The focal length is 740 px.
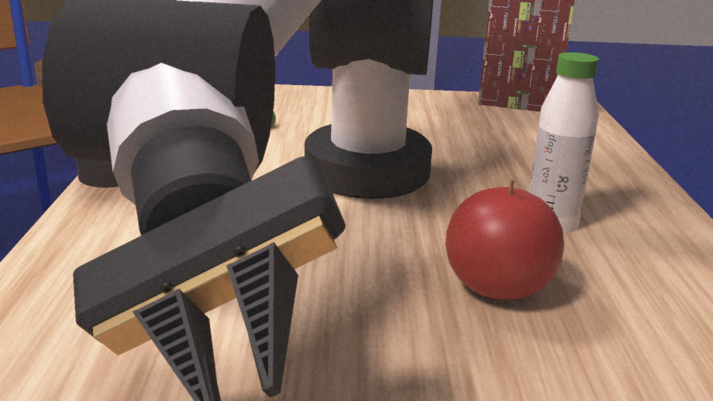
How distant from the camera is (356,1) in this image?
606 millimetres

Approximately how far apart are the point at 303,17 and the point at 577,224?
0.965 feet

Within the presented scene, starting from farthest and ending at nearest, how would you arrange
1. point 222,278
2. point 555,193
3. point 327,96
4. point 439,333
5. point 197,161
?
point 327,96 > point 555,193 > point 439,333 > point 197,161 > point 222,278

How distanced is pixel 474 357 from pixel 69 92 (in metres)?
0.276

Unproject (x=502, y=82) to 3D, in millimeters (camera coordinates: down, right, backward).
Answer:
(-145, 180, -912)

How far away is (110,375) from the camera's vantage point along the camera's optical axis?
427mm

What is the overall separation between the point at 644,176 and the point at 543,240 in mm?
308

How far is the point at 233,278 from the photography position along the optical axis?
296mm

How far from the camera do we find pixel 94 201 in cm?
63.6

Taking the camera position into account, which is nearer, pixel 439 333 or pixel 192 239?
pixel 192 239

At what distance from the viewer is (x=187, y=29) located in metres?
0.371

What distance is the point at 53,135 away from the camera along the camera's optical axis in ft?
1.270

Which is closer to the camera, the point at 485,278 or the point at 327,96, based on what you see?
the point at 485,278

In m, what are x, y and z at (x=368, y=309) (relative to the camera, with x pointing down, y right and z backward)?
(0.073, 0.008, -0.499)

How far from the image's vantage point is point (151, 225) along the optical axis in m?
0.330

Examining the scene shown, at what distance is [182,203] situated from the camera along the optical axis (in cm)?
32.6

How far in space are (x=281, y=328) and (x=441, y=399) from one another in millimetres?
163

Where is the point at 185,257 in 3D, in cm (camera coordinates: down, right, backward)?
(2.4, -7.1, -30.8)

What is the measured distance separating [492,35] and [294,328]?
0.543m

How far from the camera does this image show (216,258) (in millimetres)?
307

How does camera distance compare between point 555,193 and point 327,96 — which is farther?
point 327,96

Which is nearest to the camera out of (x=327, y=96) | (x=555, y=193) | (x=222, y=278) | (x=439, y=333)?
(x=222, y=278)

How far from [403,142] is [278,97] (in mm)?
294
